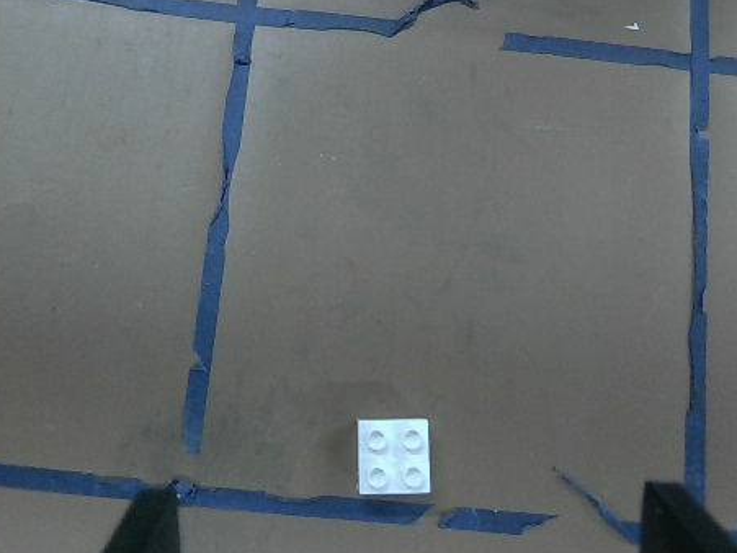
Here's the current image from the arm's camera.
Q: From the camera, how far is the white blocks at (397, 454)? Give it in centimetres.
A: About 34 centimetres.
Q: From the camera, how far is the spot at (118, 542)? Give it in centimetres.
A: About 13 centimetres.
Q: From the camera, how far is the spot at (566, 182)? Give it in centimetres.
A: About 38 centimetres.
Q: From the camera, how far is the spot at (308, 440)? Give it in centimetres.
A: About 36 centimetres.
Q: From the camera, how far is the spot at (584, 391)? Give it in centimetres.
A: About 37 centimetres.
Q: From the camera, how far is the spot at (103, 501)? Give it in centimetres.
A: About 35 centimetres.
